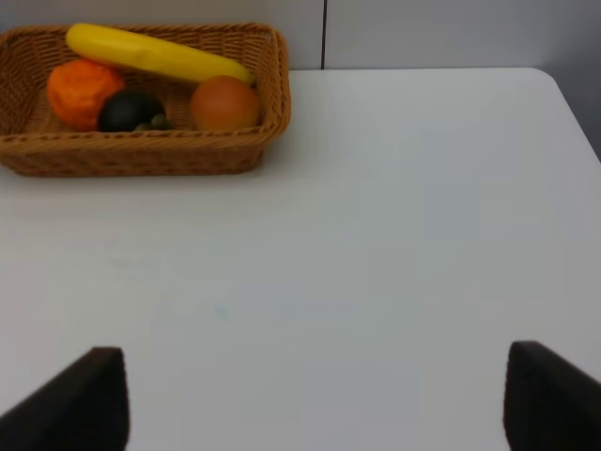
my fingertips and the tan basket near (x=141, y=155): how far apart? 0.416 m
